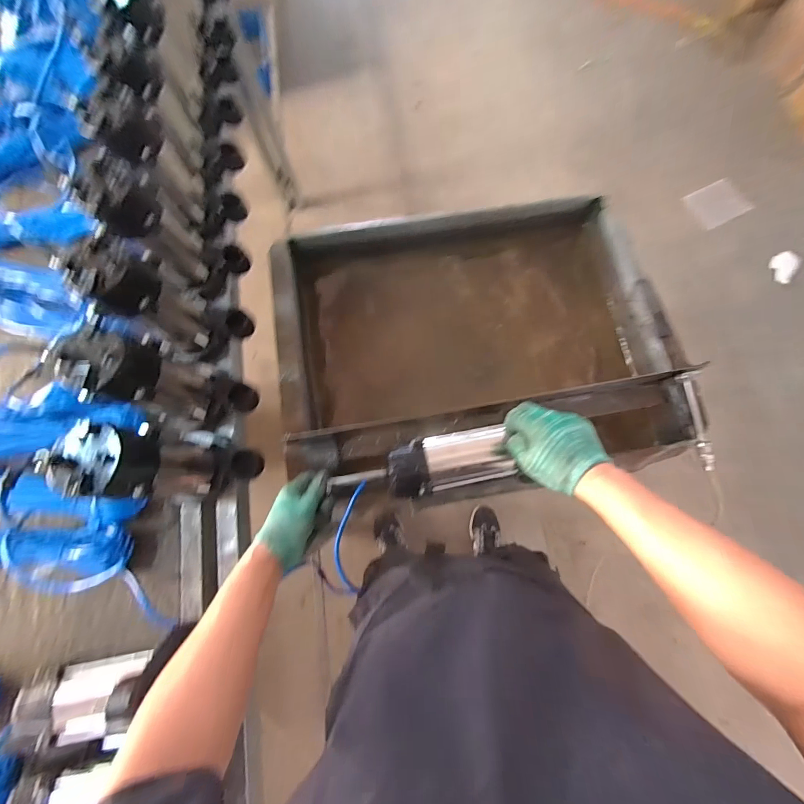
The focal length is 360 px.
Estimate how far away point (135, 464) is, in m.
0.48
